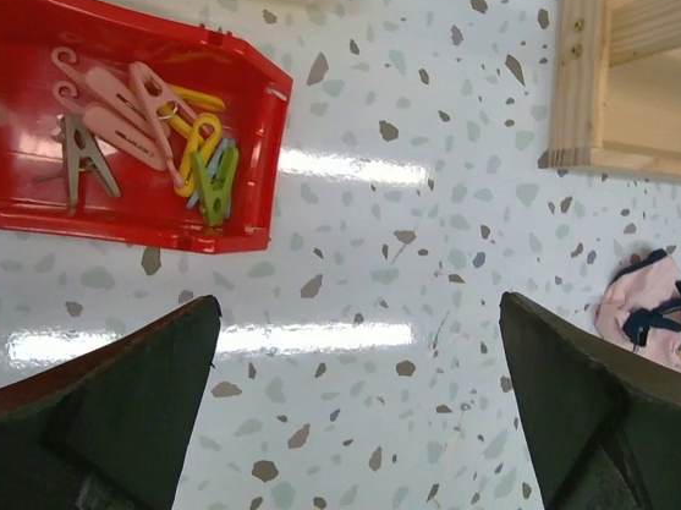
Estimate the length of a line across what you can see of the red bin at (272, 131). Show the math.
True span ≈ 11.7 cm
Opposite edges: (114, 240), (141, 14)
Apparent span = √((141 - 114)² + (240 - 14)²) = 228 px
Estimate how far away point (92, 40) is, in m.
0.27
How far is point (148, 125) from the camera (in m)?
0.29
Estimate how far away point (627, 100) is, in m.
0.50
